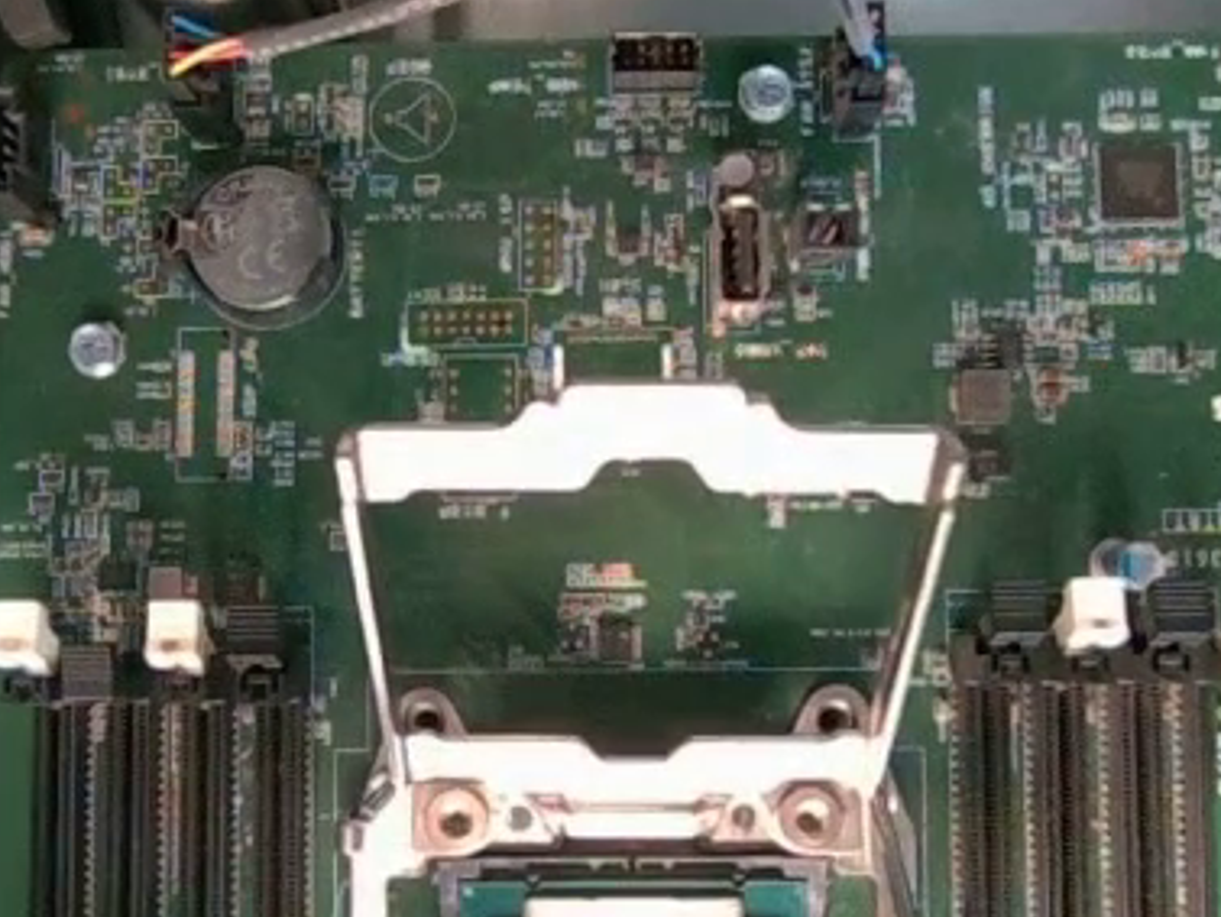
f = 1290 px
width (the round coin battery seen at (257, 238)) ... 2.2 cm.
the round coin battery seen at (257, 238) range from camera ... 17.5 cm.
